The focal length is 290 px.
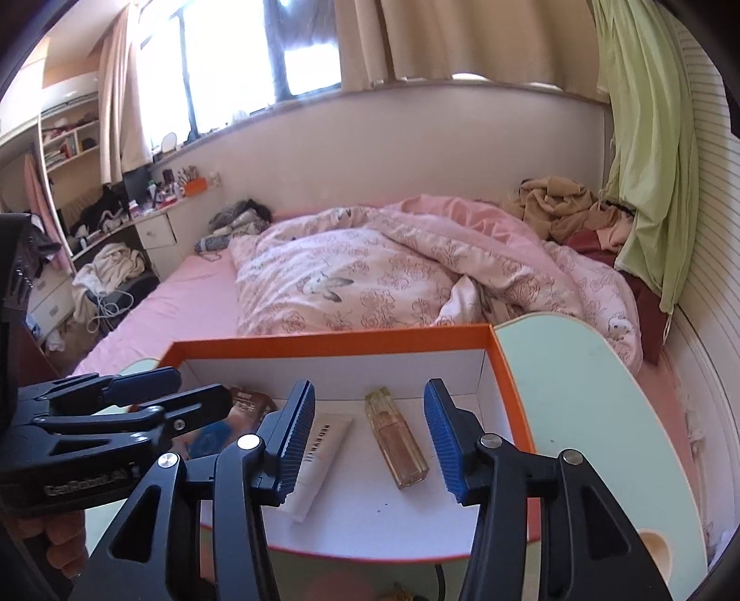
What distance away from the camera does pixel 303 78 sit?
0.97 metres

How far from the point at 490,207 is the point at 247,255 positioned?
787mm

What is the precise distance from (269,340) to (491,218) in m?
0.57

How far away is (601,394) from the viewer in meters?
0.17

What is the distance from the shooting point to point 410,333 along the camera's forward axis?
0.17m

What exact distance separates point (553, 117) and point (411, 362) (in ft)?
3.76

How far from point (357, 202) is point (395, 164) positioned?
0.25 meters

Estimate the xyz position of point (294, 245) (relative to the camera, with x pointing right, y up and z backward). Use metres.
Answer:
(-0.136, 0.125, -0.497)

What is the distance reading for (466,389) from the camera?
0.639ft

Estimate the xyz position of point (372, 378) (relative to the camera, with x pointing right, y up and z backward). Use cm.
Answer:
(0.2, -4.5, -19.4)

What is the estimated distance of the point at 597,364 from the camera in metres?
0.19

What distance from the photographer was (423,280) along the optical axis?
40.8 centimetres

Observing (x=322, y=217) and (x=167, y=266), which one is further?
(x=167, y=266)

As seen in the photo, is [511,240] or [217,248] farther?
[217,248]

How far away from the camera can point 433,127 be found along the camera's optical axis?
91.1 cm

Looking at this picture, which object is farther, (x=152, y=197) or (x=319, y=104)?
(x=152, y=197)

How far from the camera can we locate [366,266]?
42.0cm

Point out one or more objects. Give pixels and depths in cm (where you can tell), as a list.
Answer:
- white tube (319, 463): 16.2 cm
- small brown booklet (250, 402): 19.6 cm
- pink floral duvet (393, 278): 41.3 cm
- green curtain (648, 162)
- golden bottle (398, 444): 16.3 cm
- pale green table (578, 384): 18.4 cm
